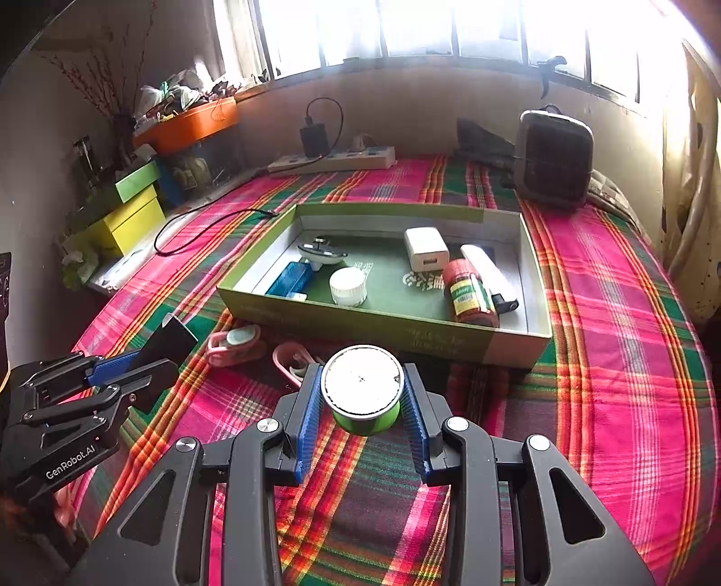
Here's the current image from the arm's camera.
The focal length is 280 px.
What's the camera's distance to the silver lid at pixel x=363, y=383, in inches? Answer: 4.2 inches
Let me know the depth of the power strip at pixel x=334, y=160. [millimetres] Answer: 468 millimetres
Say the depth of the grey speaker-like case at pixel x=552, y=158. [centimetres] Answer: 26.2 centimetres
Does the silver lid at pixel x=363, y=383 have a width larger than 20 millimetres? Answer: yep
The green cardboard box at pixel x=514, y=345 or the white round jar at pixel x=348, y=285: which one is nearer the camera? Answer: the green cardboard box
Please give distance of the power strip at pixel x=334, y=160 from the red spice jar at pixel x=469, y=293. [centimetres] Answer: 41.3 centimetres
